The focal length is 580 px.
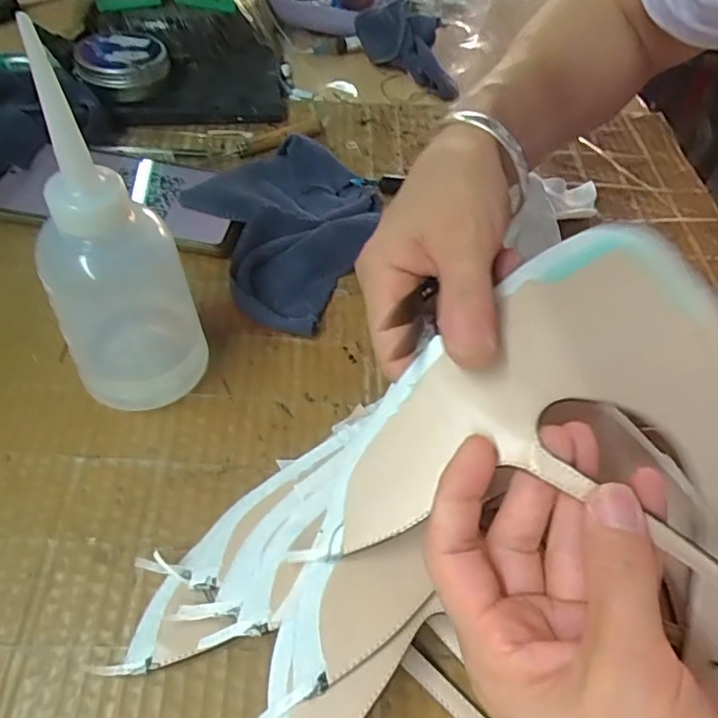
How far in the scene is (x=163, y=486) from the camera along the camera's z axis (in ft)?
0.902

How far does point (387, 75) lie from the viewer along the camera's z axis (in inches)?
20.98

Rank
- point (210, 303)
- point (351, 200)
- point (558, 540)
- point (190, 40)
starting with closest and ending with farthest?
point (558, 540) → point (210, 303) → point (351, 200) → point (190, 40)

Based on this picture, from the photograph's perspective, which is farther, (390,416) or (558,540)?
(390,416)

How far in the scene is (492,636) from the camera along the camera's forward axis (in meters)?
0.178

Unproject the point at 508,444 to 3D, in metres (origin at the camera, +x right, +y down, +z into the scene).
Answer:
(0.055, 0.032, 0.212)

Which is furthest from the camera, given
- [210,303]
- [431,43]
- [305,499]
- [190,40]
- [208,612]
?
[431,43]

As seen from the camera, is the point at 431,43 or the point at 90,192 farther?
the point at 431,43

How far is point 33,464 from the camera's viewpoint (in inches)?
10.96

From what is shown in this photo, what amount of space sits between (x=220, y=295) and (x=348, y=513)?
179mm

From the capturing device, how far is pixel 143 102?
0.439m

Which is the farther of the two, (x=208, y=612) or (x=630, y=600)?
(x=208, y=612)

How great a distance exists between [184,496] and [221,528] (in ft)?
0.097

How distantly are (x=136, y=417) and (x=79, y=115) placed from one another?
0.828 ft

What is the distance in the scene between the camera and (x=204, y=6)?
0.472 meters

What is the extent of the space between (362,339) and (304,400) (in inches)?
2.15

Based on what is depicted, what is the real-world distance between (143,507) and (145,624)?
5.3 centimetres

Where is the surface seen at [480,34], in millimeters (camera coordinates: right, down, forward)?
(132, -353, 626)

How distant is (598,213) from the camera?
0.424 m

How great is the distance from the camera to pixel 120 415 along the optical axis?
11.57 inches

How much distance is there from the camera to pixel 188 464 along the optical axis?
0.926 ft

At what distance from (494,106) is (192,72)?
31.0 centimetres

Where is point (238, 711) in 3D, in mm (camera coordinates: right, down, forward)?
(-46, 136, 223)
